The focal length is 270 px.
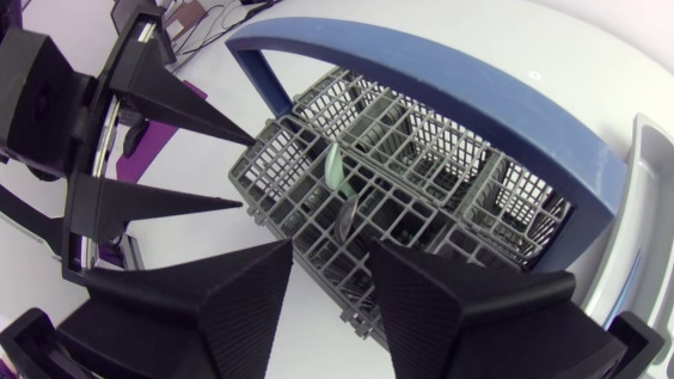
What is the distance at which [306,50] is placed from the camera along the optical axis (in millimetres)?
87

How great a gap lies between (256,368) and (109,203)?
95mm

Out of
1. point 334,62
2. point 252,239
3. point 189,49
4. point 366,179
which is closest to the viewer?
point 334,62

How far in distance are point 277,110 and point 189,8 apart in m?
2.15

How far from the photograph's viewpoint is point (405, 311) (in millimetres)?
87

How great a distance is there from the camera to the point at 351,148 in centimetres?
17.5

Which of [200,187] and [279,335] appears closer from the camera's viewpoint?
[279,335]

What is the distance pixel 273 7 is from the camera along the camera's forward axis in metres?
0.74

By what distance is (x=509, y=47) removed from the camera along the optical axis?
0.32 metres

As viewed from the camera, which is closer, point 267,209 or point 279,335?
point 267,209

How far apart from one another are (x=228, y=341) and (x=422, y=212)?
0.12 meters

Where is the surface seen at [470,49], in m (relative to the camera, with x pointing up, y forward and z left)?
(0.214, 0.346, -0.209)

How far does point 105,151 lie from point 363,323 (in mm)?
162

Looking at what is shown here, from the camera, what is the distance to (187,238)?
370 mm

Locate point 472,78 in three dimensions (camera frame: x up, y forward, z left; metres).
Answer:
(0.025, 0.054, -0.032)

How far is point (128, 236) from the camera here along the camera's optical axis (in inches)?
15.88

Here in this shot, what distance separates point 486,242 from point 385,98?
124 millimetres

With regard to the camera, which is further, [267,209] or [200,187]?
[200,187]

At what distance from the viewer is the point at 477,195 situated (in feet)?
0.45

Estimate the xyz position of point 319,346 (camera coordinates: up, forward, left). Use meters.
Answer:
(-0.155, 0.237, 0.017)

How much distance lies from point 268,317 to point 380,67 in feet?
0.31

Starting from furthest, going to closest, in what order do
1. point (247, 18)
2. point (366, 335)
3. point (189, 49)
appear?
point (189, 49) → point (247, 18) → point (366, 335)

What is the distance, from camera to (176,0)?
915 mm
